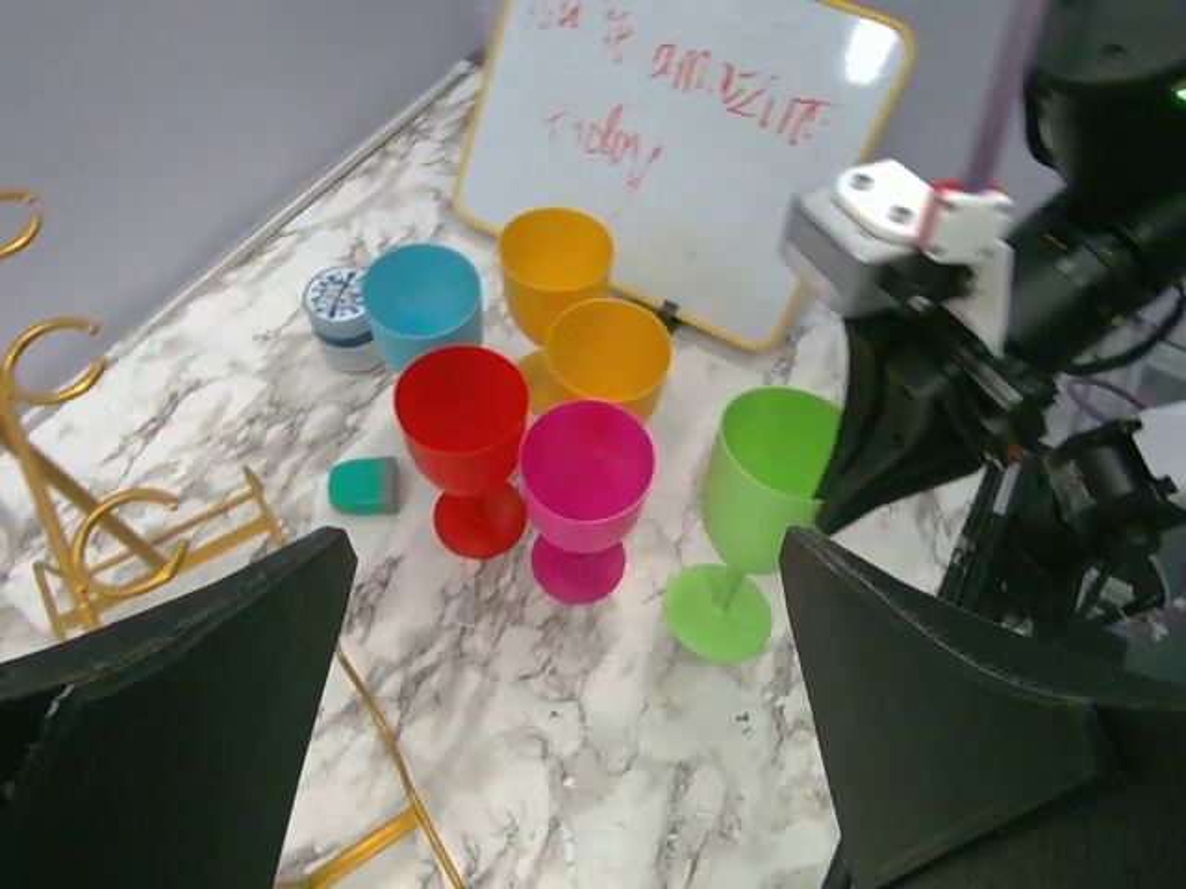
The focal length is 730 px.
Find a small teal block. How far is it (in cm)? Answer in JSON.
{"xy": [364, 486], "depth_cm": 57.5}
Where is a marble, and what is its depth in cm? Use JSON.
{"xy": [582, 754], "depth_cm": 50.9}
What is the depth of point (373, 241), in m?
0.735
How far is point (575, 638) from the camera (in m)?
0.549
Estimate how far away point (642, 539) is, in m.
0.593
